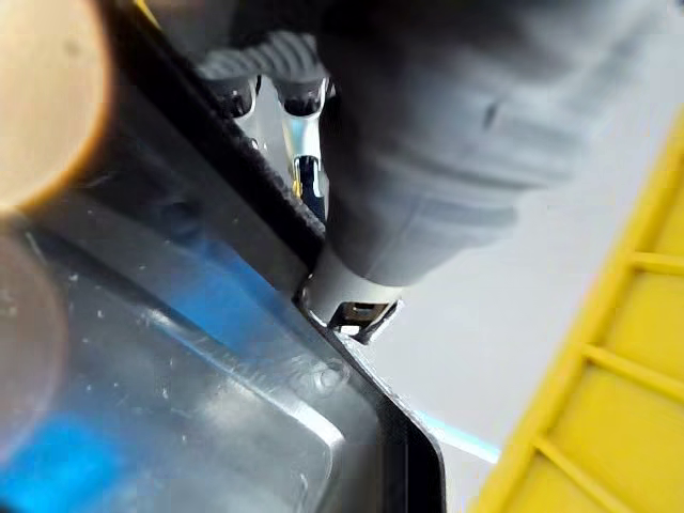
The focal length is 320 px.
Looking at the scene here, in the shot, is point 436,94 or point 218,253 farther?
point 218,253

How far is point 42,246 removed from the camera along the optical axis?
0.372 ft

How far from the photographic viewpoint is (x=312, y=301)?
0.084 meters

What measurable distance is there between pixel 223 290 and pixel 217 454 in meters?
0.094

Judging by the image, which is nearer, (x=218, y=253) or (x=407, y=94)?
(x=407, y=94)

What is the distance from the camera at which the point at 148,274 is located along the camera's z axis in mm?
121

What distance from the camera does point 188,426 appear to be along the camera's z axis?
0.160 metres

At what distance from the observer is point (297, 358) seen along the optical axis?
13.5 cm

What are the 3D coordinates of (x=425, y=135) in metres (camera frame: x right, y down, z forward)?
(0.018, -0.032, 0.079)

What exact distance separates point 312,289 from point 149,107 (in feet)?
0.230

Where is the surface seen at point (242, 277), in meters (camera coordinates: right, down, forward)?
(-0.041, 0.004, 0.121)

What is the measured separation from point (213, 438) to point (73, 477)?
0.197ft

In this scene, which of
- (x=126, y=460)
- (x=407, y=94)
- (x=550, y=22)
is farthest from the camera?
(x=126, y=460)

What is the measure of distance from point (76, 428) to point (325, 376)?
0.115 metres

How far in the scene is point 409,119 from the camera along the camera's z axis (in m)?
0.076

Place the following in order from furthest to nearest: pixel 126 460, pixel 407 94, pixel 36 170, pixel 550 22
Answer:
pixel 126 460 > pixel 36 170 > pixel 407 94 > pixel 550 22

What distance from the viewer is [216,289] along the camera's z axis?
0.407ft

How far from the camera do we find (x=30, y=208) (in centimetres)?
10.7

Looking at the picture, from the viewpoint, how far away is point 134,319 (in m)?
0.126

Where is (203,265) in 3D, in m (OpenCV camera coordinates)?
(-0.054, 0.000, 0.119)

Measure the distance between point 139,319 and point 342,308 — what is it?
9.4 cm

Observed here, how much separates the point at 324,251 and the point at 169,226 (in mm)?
69
